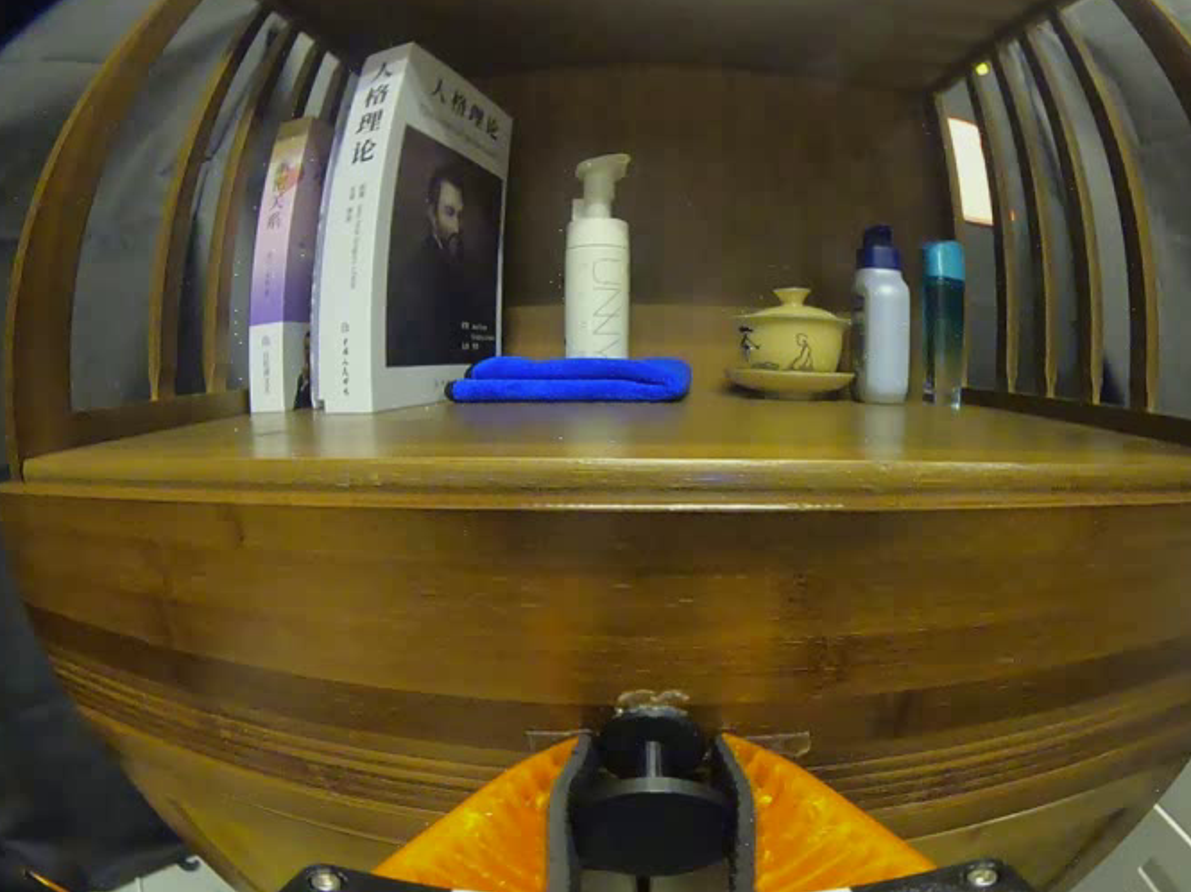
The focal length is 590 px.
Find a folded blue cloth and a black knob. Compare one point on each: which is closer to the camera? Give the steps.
Folded blue cloth: pixel (570, 378), depth ≈ 33.3 cm
Black knob: pixel (649, 815), depth ≈ 11.0 cm
Depths: 11.0 < 33.3
Closer: black knob
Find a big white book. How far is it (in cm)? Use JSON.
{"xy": [407, 237], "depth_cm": 27.9}
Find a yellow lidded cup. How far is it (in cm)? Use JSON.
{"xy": [792, 332], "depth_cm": 34.7}
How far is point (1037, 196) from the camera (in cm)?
28.5
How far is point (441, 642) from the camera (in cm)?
14.4
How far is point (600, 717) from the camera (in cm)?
14.9
